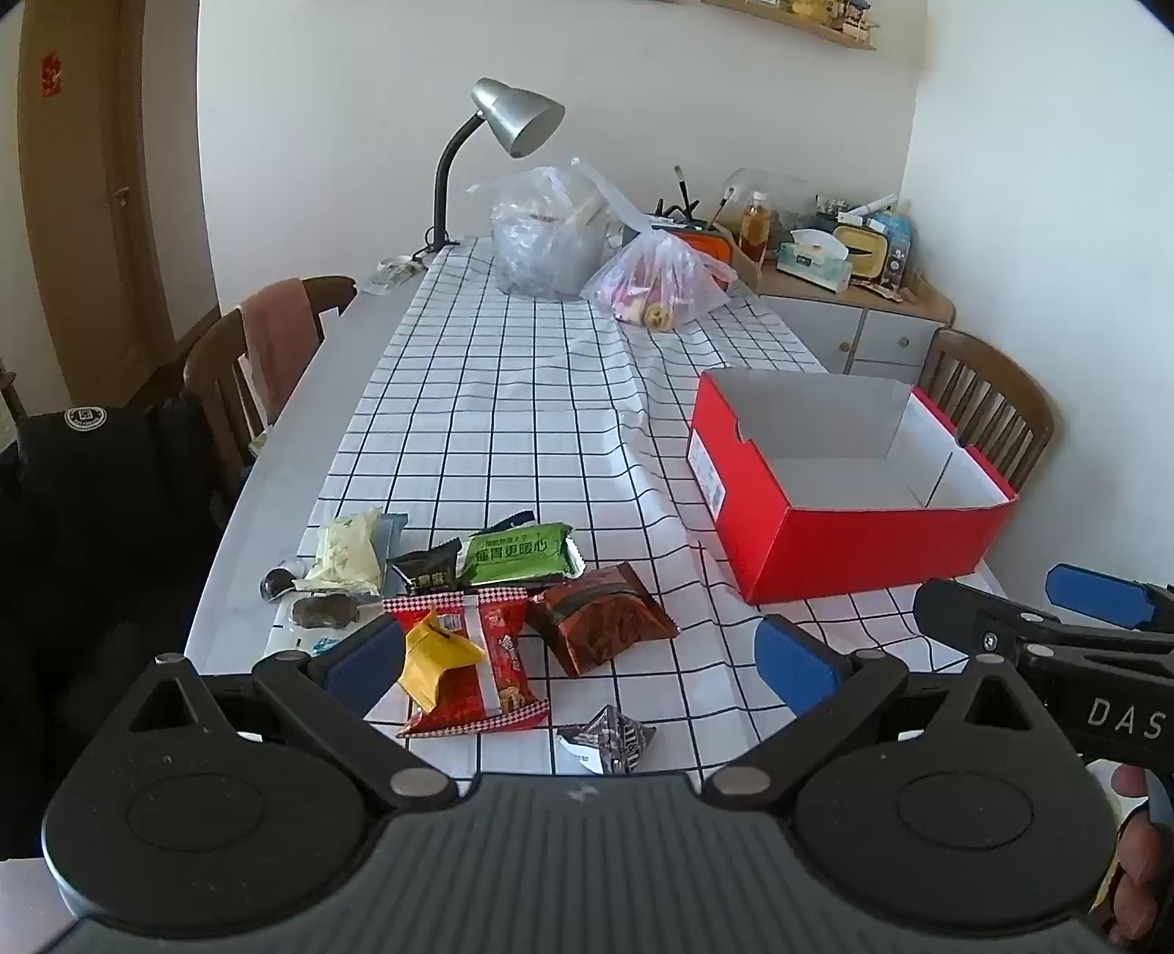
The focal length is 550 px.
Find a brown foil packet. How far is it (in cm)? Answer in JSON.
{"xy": [588, 617], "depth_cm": 35.9}
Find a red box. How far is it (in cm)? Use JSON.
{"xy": [833, 481], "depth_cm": 57.6}
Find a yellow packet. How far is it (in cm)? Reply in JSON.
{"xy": [434, 650], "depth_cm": 31.4}
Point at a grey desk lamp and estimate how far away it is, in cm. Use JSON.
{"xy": [519, 117], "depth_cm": 79.8}
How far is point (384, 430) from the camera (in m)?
0.588
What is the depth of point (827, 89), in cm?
103.3
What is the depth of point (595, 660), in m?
0.370
